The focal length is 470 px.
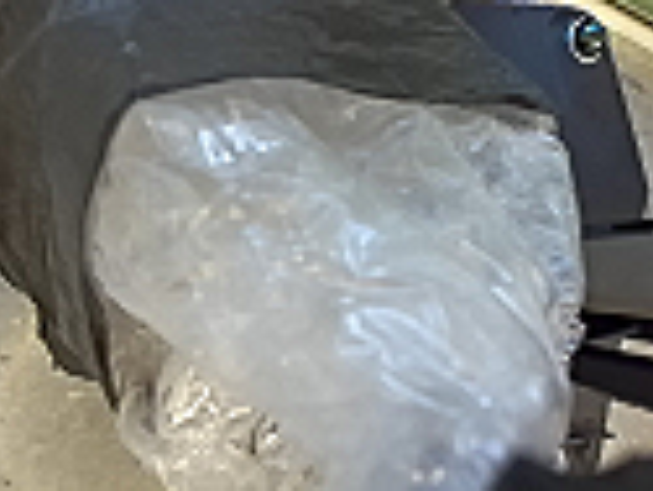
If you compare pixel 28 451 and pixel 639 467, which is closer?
pixel 639 467

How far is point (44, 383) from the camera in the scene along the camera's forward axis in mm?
589

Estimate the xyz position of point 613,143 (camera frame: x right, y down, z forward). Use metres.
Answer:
(0.348, -0.124, 0.547)

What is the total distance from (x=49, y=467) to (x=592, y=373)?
0.62 m

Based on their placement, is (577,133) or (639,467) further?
(577,133)

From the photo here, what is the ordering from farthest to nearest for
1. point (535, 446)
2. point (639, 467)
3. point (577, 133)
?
point (577, 133) > point (535, 446) > point (639, 467)

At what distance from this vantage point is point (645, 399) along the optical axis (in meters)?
0.20

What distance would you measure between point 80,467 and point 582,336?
0.61 metres

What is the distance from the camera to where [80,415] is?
0.60 m

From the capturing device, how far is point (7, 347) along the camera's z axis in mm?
582

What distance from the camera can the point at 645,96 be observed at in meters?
0.99

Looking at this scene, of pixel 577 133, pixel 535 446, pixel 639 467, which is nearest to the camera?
pixel 639 467

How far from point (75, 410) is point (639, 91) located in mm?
1190

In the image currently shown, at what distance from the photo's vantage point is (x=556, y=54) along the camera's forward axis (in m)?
0.53

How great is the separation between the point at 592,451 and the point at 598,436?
22 millimetres

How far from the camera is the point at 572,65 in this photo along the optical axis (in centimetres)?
53.7

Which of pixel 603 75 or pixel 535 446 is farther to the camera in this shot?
pixel 603 75

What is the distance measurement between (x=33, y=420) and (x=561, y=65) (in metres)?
0.75

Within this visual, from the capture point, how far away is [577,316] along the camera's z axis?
0.16 m

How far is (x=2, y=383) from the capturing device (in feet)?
1.90

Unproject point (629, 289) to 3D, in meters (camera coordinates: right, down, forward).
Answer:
(0.126, 0.018, 0.187)

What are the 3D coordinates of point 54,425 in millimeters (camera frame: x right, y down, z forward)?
(-320, 214, 589)

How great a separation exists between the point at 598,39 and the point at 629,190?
7.28 inches
